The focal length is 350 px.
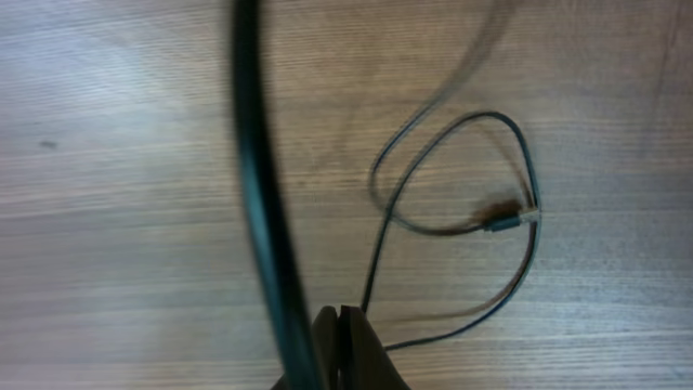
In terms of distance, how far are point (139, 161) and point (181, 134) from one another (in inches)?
1.38

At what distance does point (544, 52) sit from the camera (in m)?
0.203

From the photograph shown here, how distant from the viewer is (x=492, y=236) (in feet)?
0.770

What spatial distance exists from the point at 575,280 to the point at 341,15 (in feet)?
0.764

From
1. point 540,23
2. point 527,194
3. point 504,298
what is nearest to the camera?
point 540,23

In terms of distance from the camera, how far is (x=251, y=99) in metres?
0.213

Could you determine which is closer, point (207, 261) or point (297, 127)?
point (297, 127)

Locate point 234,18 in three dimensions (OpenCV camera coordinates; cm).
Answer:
(-6.3, -10.2, 20.3)

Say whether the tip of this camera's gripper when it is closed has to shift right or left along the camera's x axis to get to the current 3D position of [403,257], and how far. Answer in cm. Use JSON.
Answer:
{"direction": "right", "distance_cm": 4.2}

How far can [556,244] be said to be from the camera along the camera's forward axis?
9.25 inches

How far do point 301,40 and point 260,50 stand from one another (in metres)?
0.025

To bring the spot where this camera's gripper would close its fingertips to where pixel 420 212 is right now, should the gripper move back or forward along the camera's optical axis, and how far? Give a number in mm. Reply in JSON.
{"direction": "forward", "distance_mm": 137}

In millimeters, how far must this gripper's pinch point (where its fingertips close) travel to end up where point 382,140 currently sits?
145

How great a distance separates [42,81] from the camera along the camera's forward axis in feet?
0.709

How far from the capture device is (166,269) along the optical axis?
249mm

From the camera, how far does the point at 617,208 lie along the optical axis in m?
0.227

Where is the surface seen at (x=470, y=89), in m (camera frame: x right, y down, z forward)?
(0.077, -0.063, 0.210)

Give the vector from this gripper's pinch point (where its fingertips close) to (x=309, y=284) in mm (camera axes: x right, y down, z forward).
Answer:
(-24, 29, 153)

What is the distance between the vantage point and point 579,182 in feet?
0.732

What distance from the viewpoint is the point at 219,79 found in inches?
8.37

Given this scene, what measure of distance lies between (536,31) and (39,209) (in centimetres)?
33.9

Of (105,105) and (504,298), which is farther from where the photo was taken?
(504,298)

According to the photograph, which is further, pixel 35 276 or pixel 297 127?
pixel 35 276

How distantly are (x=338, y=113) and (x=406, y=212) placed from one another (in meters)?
0.078

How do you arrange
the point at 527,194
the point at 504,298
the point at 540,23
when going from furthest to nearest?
the point at 504,298 > the point at 527,194 > the point at 540,23

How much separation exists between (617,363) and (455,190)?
0.614 feet

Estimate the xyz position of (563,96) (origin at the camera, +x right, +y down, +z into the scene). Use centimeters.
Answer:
(13.3, -5.9, 20.9)
